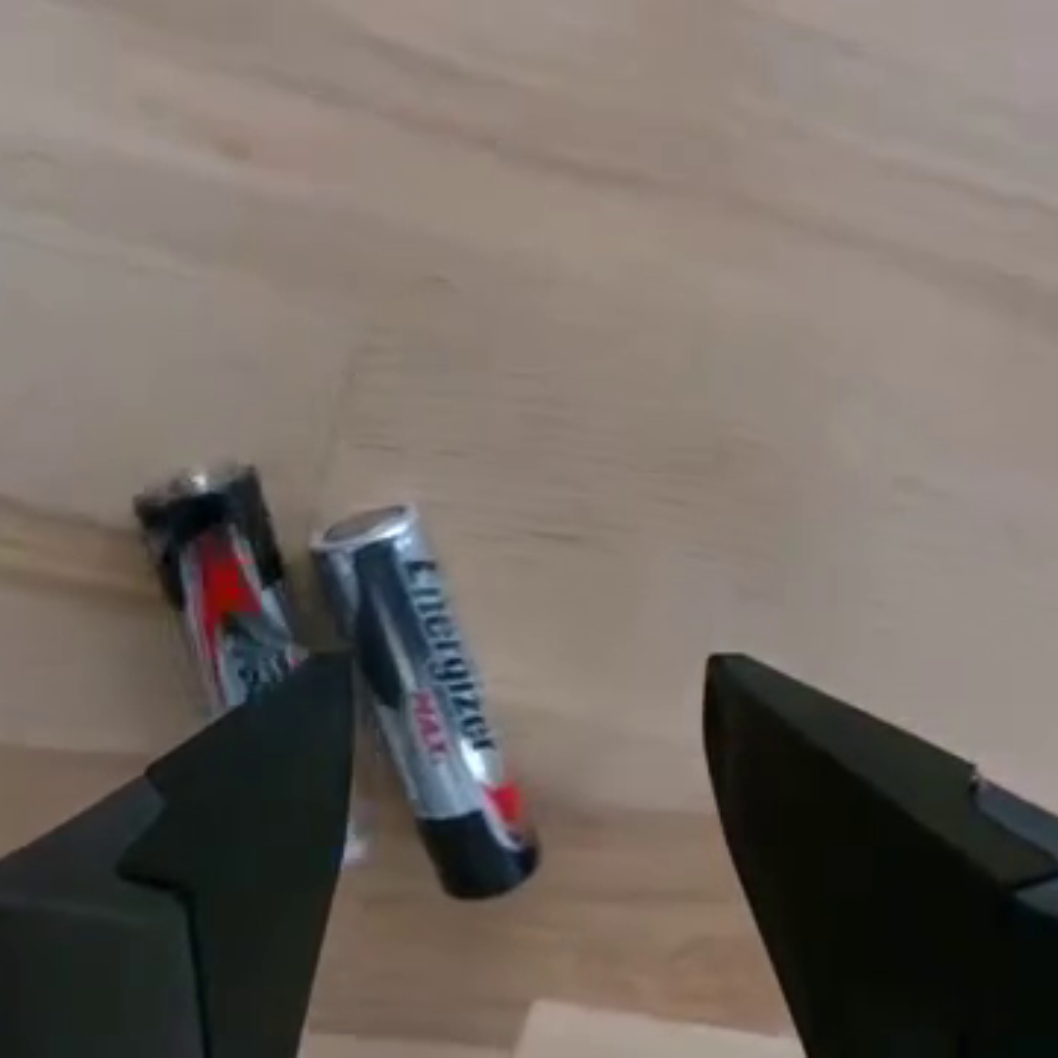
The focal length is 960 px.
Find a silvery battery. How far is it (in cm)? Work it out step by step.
Position in the image: (204, 515)
Edges: (172, 603), (283, 566)
Size in the image = √((283 - 172)² + (603 - 566)²) = 117 px
Physical size ≈ 1.3 cm
Depth = focal length × physical size / size in the image = 960 × 1.3 / 117 = 10.7 cm
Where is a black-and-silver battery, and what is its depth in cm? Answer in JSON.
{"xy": [380, 574], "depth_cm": 10.8}
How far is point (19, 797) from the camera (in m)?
0.127
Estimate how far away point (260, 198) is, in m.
0.109
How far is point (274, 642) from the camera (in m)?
0.111
